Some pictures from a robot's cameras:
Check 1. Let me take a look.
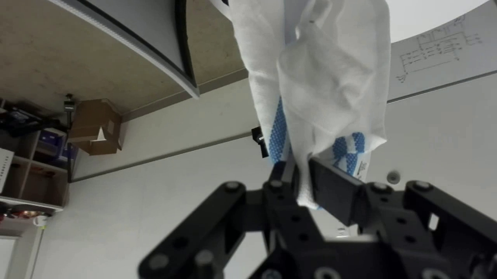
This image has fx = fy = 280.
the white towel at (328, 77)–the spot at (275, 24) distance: 3.9 cm.
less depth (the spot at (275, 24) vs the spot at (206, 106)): The spot at (275, 24).
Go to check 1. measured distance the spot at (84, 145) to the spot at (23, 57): 88.3 cm.
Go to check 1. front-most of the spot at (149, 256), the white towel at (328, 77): The spot at (149, 256).
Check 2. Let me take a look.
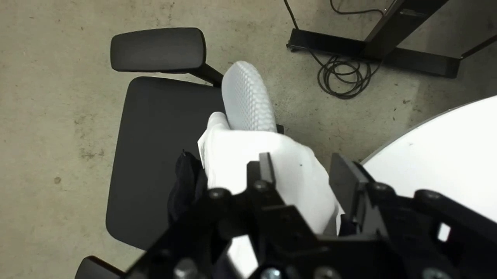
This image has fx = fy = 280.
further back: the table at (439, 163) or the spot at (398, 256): The table at (439, 163).
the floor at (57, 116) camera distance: 136.6 cm.
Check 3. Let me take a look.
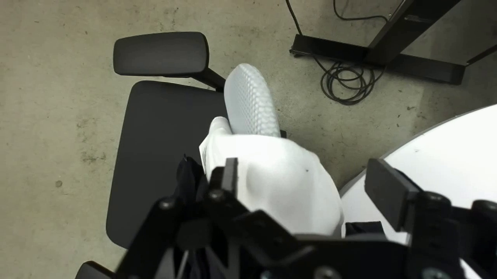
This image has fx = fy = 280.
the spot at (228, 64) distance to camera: 127.5 cm.
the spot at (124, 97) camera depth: 132.9 cm.
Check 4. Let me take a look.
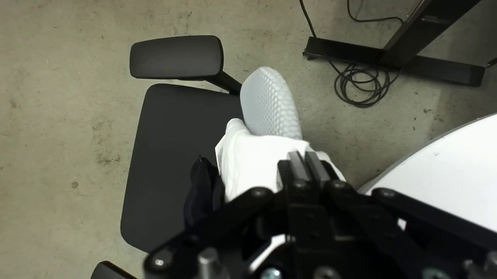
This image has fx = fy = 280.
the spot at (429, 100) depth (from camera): 111.3 cm.
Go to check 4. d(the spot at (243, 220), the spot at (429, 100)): 124.9 cm.
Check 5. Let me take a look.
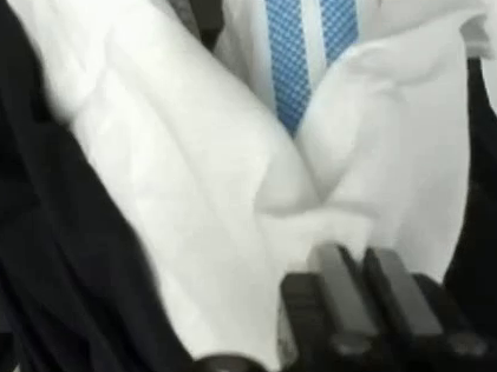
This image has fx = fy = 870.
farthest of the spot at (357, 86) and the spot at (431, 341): The spot at (357, 86).
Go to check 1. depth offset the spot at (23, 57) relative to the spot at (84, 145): -63.3 cm.
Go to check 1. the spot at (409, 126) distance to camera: 133.7 cm.
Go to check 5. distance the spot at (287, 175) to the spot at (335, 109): 1.8 cm.
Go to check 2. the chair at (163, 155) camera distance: 79.2 cm.
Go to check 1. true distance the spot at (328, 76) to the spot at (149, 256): 11.7 cm.
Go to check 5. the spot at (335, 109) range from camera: 18.7 cm.
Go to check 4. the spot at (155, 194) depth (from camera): 80.7 cm.
